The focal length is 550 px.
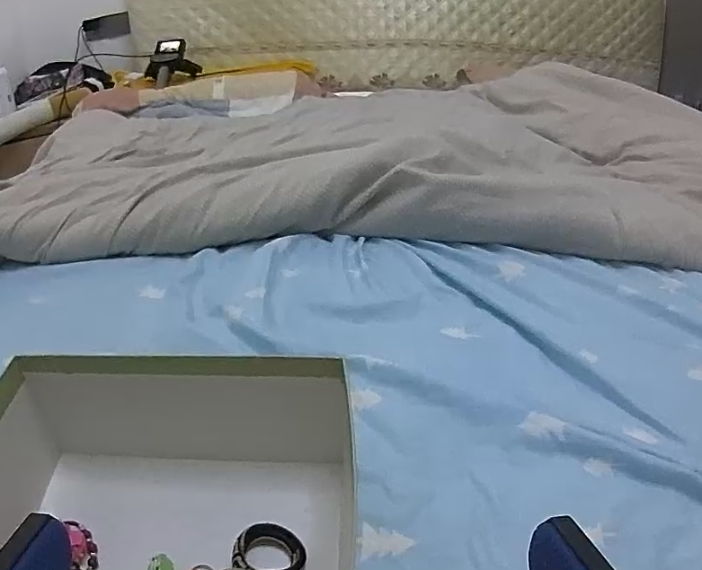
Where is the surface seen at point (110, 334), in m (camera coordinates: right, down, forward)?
(-0.256, 0.049, 0.549)

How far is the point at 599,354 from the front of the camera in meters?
0.511

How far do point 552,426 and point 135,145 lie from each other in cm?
88.9

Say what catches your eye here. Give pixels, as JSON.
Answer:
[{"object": "patterned black bangle", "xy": [271, 549]}]

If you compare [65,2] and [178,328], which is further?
[65,2]

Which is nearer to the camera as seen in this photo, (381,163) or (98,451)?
(98,451)

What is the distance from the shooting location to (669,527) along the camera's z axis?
0.340 m

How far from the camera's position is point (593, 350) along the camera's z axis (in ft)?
1.695

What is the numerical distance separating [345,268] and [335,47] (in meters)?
1.178

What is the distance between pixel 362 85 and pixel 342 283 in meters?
1.193

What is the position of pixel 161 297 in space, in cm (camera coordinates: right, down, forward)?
(-21.6, 1.1, 60.7)

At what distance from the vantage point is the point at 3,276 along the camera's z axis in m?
0.670

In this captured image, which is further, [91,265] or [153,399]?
[91,265]

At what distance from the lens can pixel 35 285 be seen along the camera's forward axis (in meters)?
0.643

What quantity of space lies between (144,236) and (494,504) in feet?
1.742

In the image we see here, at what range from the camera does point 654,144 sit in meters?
0.894

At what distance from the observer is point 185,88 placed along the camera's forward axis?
53.36 inches

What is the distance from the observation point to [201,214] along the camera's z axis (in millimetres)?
684
